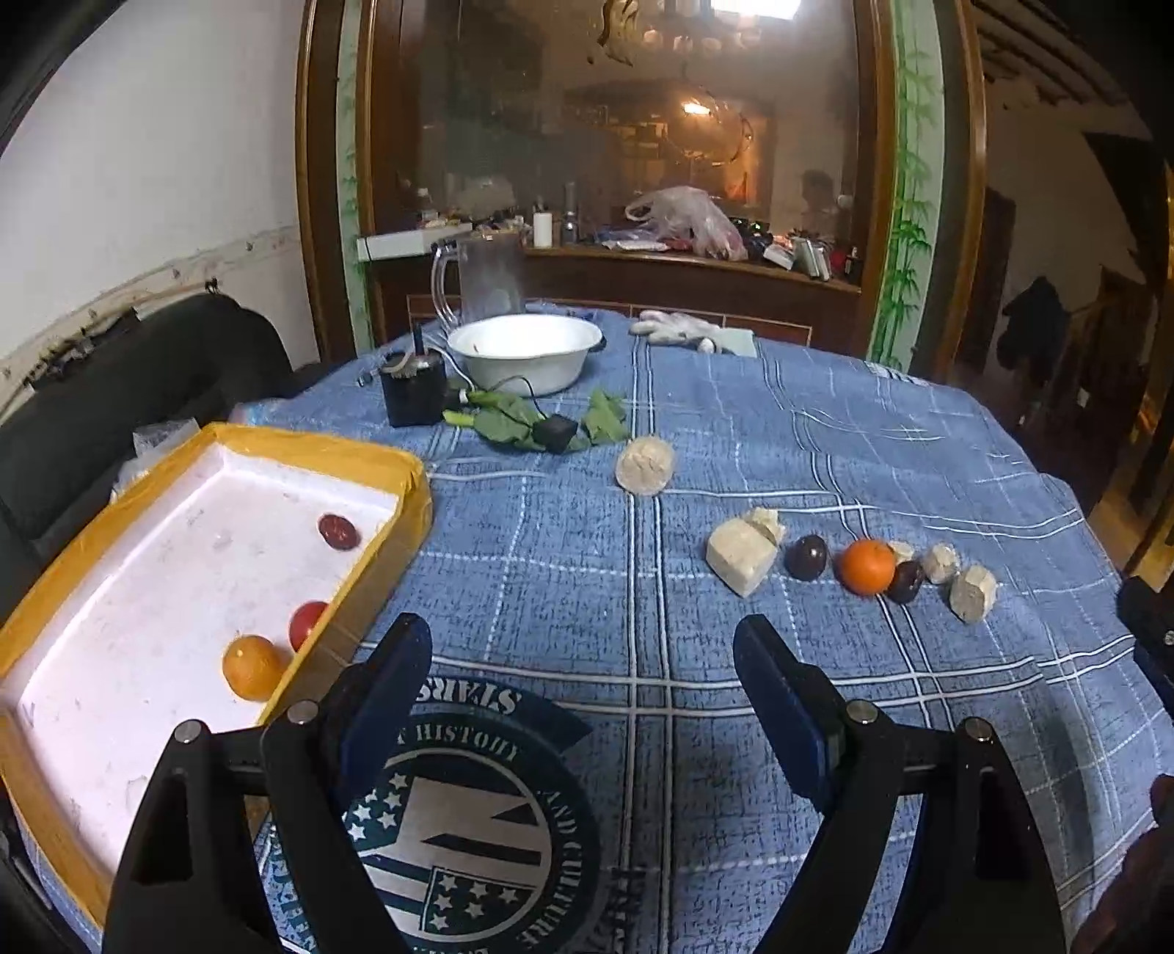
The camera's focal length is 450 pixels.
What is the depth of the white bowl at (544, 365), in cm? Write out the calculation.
Actual span: about 11.5 cm
Opposite edges: (459, 354), (586, 354)
Apparent span = 586 - 459 = 127 px
Depth = focal length * actual span / apparent span = 450 * 11.5 / 127 = 40.7 cm
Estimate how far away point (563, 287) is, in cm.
88.8
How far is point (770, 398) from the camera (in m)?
0.435
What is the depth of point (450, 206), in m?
1.044
